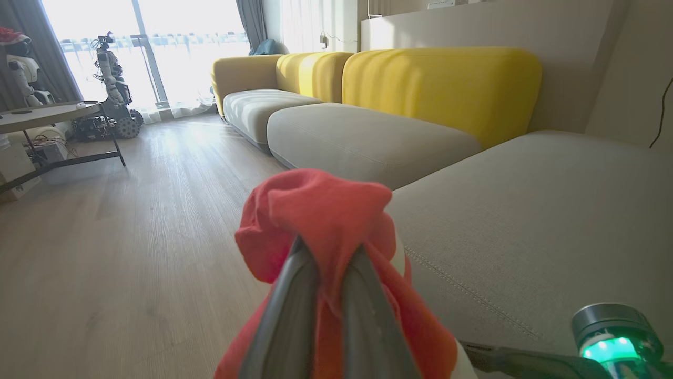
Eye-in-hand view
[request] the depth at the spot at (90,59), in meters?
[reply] around 2.647 m
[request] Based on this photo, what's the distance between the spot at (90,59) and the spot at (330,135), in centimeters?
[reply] around 321.3 cm
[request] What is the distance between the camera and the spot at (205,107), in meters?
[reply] around 3.462 m
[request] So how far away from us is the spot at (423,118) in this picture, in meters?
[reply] around 1.309 m
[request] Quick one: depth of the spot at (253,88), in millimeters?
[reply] around 2721 mm
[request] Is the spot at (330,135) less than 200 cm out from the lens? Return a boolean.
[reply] true
